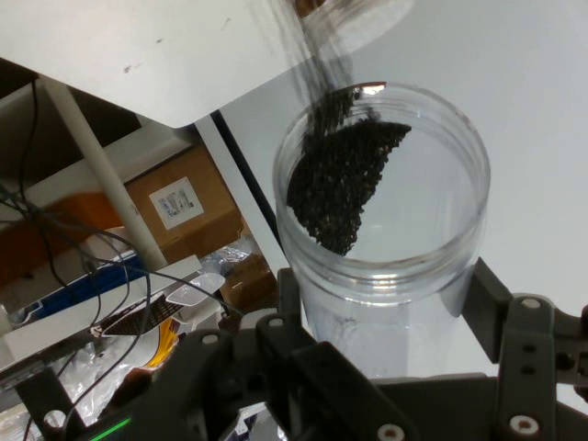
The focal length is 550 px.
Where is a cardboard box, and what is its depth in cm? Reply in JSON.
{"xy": [188, 210], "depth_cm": 133.6}
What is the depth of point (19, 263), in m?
1.23
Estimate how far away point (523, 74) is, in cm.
94.6
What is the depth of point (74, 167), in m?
1.19
